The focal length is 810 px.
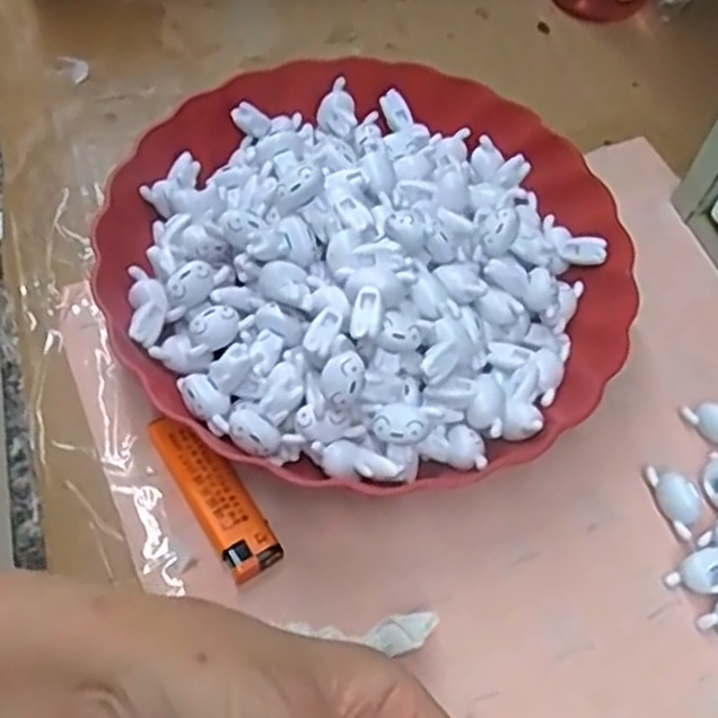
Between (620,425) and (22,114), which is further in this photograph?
(22,114)

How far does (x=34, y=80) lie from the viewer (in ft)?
1.589

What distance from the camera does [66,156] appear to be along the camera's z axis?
0.461 metres

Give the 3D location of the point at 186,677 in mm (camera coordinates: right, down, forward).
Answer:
(-46, 85, 218)

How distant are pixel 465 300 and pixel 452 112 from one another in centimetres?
12.8

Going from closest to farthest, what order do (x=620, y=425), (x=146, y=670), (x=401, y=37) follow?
1. (x=146, y=670)
2. (x=620, y=425)
3. (x=401, y=37)

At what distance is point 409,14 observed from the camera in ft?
1.826

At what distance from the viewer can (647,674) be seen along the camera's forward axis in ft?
1.103

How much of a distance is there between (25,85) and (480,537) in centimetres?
36.9

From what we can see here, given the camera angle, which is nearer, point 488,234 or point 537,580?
point 537,580

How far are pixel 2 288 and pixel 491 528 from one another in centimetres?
26.8

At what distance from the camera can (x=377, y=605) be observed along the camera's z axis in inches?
13.36

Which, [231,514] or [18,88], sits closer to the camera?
[231,514]

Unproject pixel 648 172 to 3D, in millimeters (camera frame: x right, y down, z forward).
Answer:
(175, -113, 492)

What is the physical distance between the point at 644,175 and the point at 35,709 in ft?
1.389

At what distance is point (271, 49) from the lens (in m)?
0.507

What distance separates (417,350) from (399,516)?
0.074 metres

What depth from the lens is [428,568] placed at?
1.145 ft

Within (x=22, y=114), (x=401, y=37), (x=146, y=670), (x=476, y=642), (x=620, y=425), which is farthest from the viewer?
(x=401, y=37)

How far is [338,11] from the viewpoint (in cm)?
54.1

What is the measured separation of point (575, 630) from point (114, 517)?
20.1 centimetres

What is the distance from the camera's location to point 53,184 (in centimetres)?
44.9

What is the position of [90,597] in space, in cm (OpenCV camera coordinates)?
(-8.1, 7.3, 24.7)
